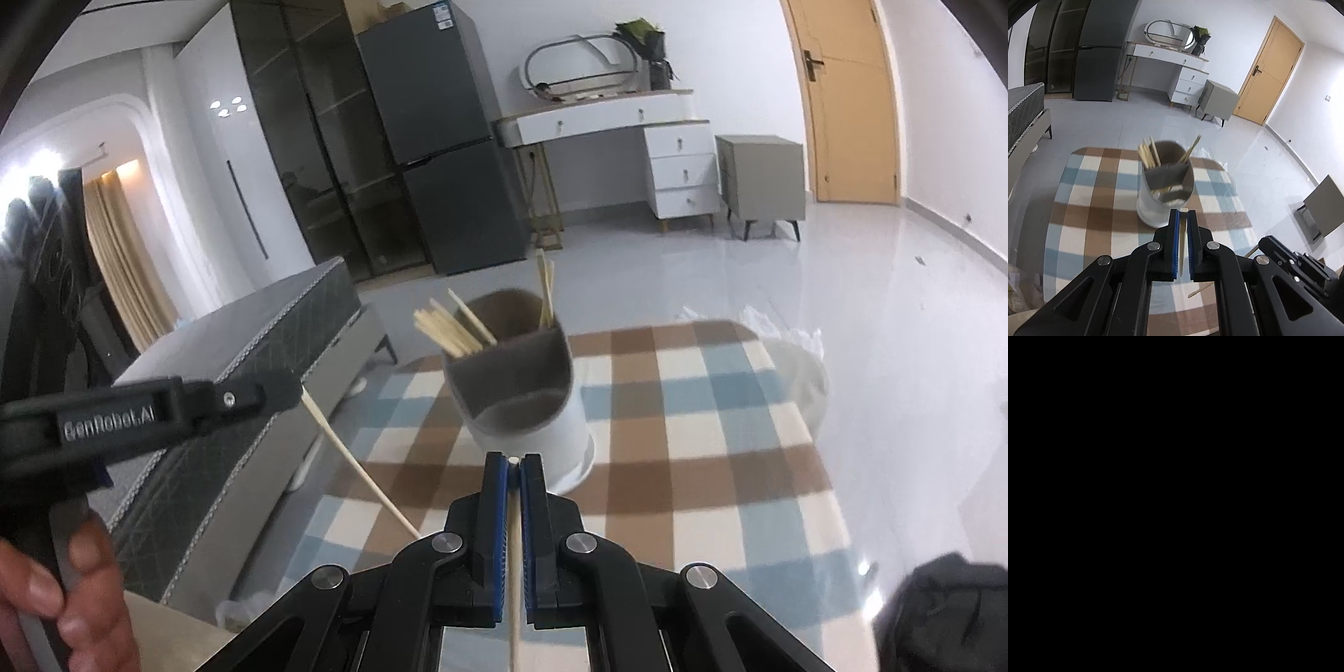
Estimate depth: the point at (1280,135). I need it in meters. Round it.
It's about 2.6 m away.

Estimate depth: the point at (1145,135). I need it in meters. Round it.
It's about 1.3 m away.

Estimate depth: the point at (1238,180). I need it in meters. Round it.
It's about 1.2 m away.

Estimate depth: the checked tablecloth at (1092,207). I need it in meters. Round it.
It's about 0.4 m away.

Estimate depth: the point at (1302,94). I need it in meters. Round it.
It's about 2.0 m away.

Estimate depth: the point at (1269,141). I need it in meters. Round it.
It's about 2.3 m away.

Work out how far the point at (1290,223) is from the camera's viewpoint. I need it in meters. Round it.
It's about 1.0 m away.

